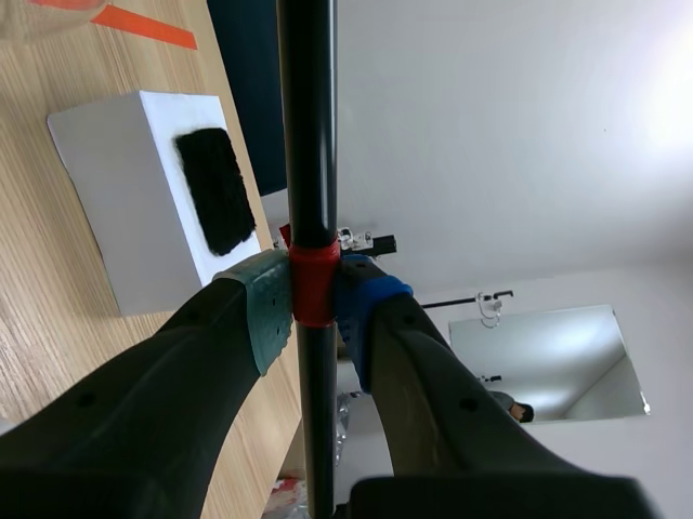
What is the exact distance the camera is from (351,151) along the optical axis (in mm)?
1713

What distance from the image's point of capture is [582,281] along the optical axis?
104.54 inches

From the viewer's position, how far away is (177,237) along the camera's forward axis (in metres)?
0.301

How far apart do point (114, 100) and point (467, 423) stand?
0.304 m

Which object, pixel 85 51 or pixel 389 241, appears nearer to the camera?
pixel 85 51

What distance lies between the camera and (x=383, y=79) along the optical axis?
144.8 centimetres

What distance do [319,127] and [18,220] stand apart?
25.7cm

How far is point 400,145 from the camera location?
1.688 m

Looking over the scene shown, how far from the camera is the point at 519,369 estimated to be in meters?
2.700

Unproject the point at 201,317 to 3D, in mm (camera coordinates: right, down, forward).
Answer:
(-30, 12, 85)

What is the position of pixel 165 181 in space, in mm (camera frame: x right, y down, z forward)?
(-129, -52, 289)

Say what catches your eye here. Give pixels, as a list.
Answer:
- red band (314, 282)

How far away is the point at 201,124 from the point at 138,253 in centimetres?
11.3

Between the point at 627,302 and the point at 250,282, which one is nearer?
the point at 250,282

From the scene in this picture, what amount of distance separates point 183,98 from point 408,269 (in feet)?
7.446

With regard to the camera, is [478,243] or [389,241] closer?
[389,241]

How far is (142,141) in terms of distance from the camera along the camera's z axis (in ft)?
0.924

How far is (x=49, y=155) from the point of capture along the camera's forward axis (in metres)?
0.287
